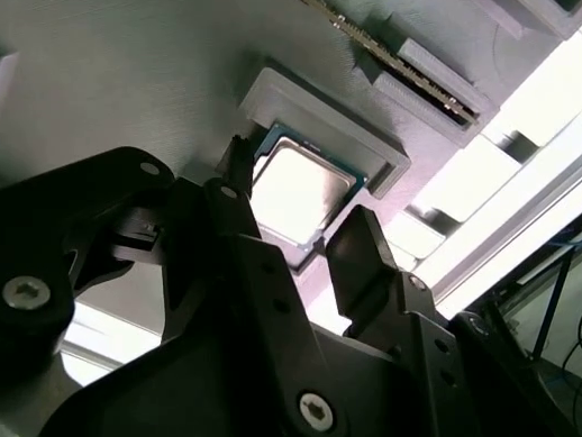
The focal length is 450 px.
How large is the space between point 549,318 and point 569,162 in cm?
102.4

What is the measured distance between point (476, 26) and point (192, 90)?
91mm

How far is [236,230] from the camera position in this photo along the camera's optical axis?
10.2 cm

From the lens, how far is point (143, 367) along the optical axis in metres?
0.066

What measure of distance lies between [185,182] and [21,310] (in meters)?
0.063

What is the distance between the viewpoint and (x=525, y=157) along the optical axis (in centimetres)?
17.2

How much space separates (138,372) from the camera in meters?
0.065

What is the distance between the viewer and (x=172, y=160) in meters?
0.159

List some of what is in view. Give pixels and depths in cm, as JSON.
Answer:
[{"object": "cpu", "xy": [299, 192], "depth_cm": 15.2}]

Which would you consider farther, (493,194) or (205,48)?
(493,194)

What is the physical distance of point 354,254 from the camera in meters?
0.146

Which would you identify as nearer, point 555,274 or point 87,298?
point 87,298

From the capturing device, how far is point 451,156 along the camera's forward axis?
162 millimetres

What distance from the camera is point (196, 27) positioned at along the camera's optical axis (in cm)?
13.5

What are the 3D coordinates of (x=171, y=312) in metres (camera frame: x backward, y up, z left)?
(-0.105, -0.023, 0.029)

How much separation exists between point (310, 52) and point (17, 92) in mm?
98

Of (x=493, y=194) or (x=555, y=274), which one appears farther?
(x=555, y=274)

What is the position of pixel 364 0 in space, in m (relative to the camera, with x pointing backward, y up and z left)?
(-0.132, 0.064, -0.022)
